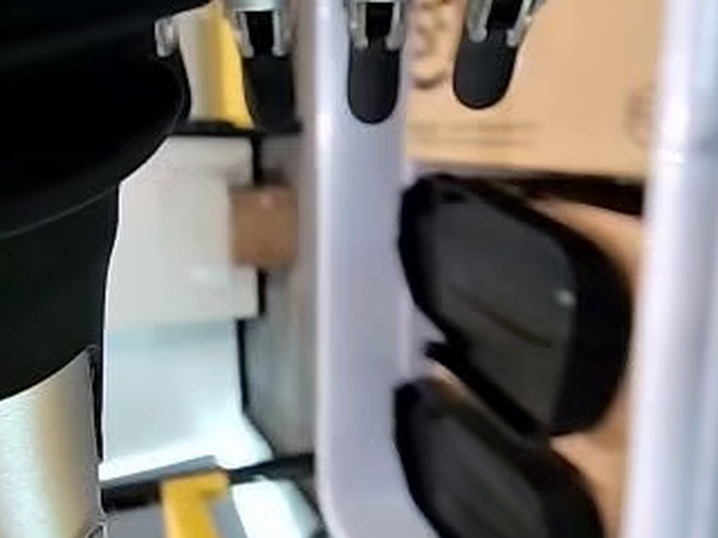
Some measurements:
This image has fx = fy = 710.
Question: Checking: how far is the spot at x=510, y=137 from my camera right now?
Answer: 40.7 centimetres

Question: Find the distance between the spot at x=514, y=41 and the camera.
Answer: 15.3 centimetres

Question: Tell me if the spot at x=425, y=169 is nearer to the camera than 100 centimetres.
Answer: Yep

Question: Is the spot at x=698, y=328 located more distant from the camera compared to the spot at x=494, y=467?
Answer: Nope

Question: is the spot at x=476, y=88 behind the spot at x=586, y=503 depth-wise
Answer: Nope

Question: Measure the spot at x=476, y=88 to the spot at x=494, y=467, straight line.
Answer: 34.1 centimetres

